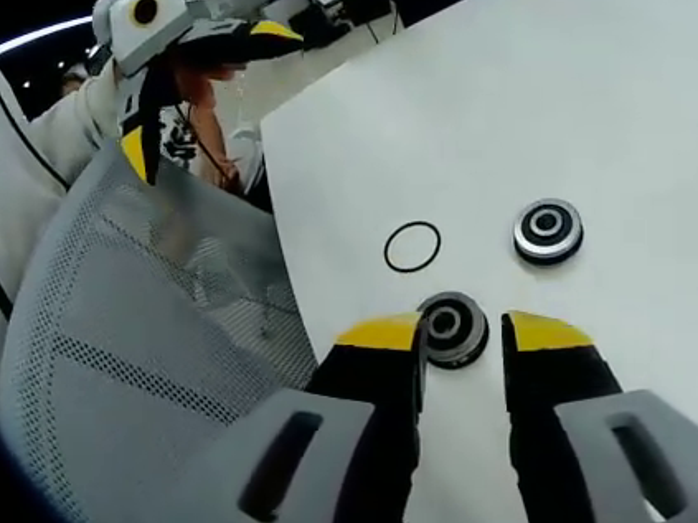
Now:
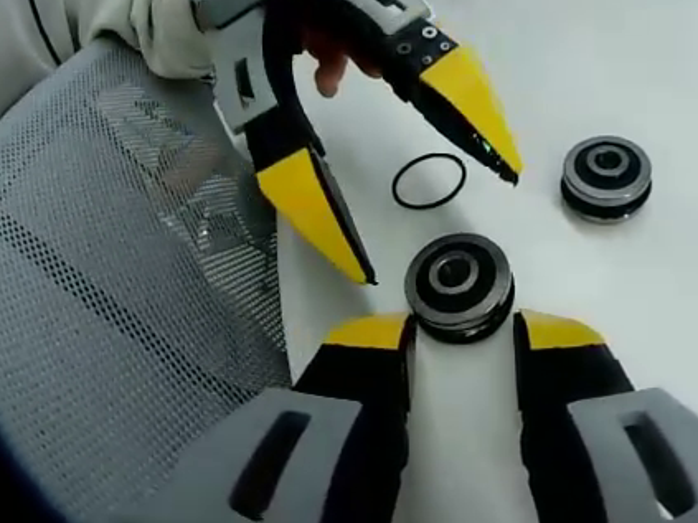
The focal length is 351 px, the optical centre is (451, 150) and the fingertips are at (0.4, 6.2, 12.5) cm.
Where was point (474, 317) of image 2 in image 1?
[460, 353]
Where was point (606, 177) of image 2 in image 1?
[546, 236]
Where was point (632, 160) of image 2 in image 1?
[565, 219]
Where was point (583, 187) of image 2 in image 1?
[530, 246]
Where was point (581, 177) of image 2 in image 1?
[528, 237]
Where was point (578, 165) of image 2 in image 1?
[524, 228]
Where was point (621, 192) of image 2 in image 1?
[559, 245]
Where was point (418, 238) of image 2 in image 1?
[412, 295]
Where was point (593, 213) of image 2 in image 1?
[541, 262]
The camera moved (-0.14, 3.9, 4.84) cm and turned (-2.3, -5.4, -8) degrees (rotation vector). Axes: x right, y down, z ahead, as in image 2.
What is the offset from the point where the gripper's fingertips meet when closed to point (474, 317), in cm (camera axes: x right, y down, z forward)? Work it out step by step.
Match in image 1: (460, 353)
Lens distortion: too large to triangulate
Depth ≈ 11.3 cm
Right of the camera ≈ 0.8 cm
Down from the camera ≈ 5.9 cm
From the fingertips = (right, down, depth) - fingertips = (0.8, 5.9, 11.3) - (0.4, 6.2, 12.5) = (0.4, -0.3, -1.2) cm
If I closed now, would that point be between the fingertips? yes
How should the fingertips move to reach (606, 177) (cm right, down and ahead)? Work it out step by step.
Match in image 1: (546, 236)
Lens distortion: too large to triangulate
Depth ≈ 14.1 cm
Right of the camera ≈ 6.7 cm
Down from the camera ≈ 1.2 cm
From the fingertips = (right, down, depth) - fingertips = (6.7, 1.2, 14.1) - (0.4, 6.2, 12.5) = (6.3, -5.0, 1.6) cm
If I closed now, would that point be between the fingertips? no
